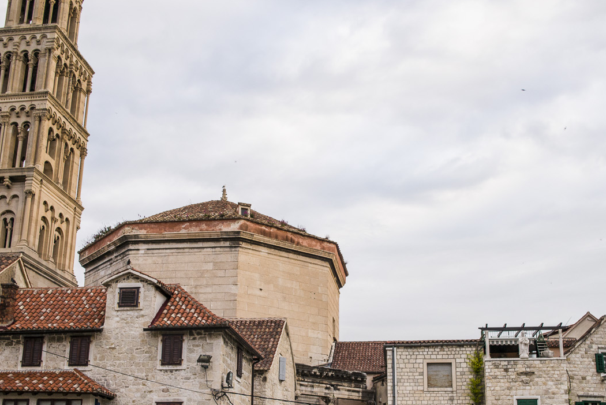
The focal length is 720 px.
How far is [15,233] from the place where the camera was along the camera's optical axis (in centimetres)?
5292

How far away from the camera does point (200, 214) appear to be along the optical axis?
41838mm

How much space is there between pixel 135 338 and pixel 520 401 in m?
17.0

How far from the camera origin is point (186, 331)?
87.9ft

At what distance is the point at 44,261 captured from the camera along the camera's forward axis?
182 ft

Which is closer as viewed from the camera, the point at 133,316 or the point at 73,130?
the point at 133,316

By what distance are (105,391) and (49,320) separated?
175 inches

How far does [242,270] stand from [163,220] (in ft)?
18.3

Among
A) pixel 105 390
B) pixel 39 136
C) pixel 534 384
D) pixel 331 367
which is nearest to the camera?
pixel 105 390

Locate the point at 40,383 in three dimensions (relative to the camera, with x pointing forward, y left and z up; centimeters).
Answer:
(2511, 920, -637)

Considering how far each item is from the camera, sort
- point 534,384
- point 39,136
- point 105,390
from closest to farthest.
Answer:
point 105,390, point 534,384, point 39,136

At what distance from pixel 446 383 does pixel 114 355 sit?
15.2 m

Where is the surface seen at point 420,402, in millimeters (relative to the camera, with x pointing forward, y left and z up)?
(32591, -5440, -9292)

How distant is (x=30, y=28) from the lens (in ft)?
193

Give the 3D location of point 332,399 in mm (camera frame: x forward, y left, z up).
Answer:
(36048, -1489, -10068)

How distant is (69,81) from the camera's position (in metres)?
61.5

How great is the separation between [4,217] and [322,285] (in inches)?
1027

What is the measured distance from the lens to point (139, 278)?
2805cm

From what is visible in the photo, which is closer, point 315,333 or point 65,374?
point 65,374

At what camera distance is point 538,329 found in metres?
33.4

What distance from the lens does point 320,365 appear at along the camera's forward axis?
40616 mm

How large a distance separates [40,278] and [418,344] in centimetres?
3180

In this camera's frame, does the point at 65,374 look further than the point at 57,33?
No
